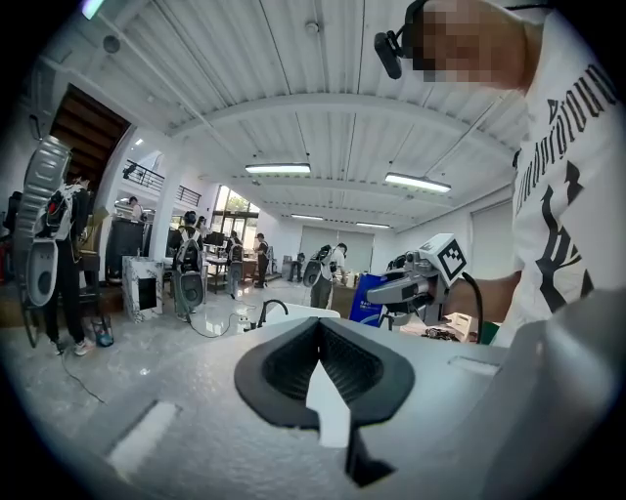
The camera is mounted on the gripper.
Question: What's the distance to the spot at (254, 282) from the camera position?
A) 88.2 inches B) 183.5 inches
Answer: B

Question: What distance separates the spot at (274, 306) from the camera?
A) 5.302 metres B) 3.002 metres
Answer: B

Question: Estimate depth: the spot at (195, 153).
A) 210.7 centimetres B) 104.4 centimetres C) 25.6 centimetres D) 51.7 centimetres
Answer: A

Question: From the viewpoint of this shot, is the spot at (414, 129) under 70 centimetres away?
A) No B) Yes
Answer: A

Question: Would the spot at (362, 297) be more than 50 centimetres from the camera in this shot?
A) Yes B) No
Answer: B

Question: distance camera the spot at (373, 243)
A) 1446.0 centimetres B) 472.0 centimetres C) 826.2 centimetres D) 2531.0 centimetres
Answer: B

